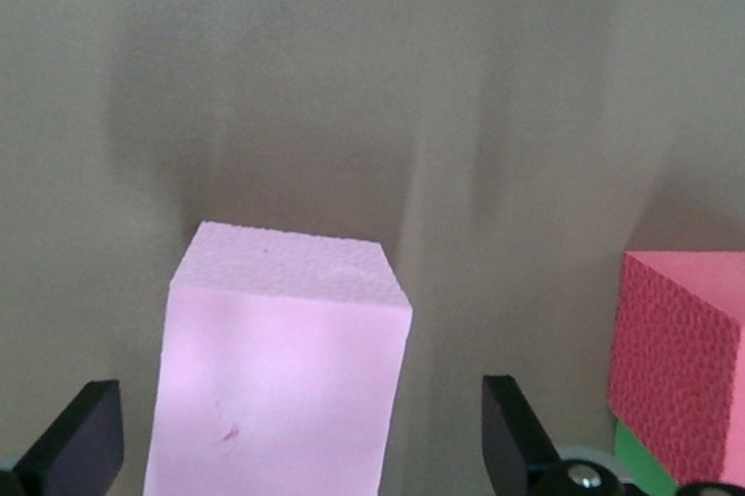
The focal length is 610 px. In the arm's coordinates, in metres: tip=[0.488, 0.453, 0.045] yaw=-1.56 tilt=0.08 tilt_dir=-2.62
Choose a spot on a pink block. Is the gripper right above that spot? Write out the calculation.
Pink block: pixel (279, 375)
Where the gripper would land: (301, 387)
Gap right in the image ≈ -0.005 m
Gap up in the image ≈ 0.017 m
Image right, in the arm's axes = (cos(yaw), sin(yaw)) = (cos(-1.56), sin(-1.56)) = (0.011, -1.000)
Image up, in the arm's axes = (-sin(yaw), cos(yaw)) = (1.000, 0.011)
Move = gap right * image right + gap up * image up = -0.005 * (0.011, -1.000) + 0.017 * (1.000, 0.011) = (0.017, 0.005) m
New position = tip + move = (0.488, 0.453) + (0.017, 0.005) = (0.505, 0.458) m
Length of the move = sqrt(0.017^2 + 0.005^2) = 0.018 m
Lined up (within 0.02 m)? 0.018 < 0.02, so yes
